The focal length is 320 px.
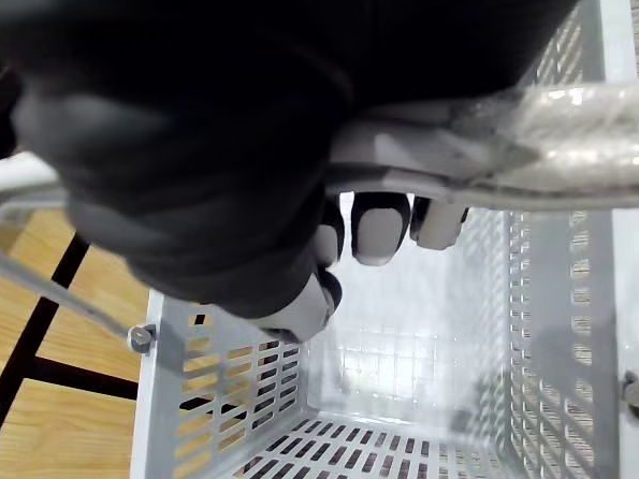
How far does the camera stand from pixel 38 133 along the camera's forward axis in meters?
0.046

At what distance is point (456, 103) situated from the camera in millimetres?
62

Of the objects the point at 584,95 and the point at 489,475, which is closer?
the point at 584,95

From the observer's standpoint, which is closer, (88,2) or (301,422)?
(88,2)

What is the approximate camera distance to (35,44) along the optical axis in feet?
0.122

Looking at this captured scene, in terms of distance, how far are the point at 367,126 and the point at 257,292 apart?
0.044 metres

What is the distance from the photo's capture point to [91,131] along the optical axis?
43mm

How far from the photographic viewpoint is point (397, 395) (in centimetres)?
34.5

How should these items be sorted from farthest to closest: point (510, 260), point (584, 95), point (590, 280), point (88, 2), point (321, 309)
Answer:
point (510, 260) → point (590, 280) → point (321, 309) → point (584, 95) → point (88, 2)

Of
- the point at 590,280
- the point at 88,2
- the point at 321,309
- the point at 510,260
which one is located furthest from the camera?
the point at 510,260

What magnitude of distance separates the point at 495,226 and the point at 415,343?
0.486 ft

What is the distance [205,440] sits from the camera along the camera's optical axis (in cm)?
23.1

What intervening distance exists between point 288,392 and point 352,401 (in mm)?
76

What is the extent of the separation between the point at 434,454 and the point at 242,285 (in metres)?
0.305

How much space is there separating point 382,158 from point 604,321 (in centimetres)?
13.1

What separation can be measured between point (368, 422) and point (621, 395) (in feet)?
0.904

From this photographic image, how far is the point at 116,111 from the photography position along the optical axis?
42 mm

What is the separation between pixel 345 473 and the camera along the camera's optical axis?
0.834ft

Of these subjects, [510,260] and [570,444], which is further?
[510,260]

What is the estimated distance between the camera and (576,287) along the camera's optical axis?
0.522 feet

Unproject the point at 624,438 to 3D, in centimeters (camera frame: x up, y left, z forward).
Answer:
(-7.2, -11.1, 11.3)

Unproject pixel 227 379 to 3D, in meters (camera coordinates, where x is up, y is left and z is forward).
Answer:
(-0.112, 0.074, 0.255)

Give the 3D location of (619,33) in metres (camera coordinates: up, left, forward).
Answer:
(0.081, -0.119, 0.129)
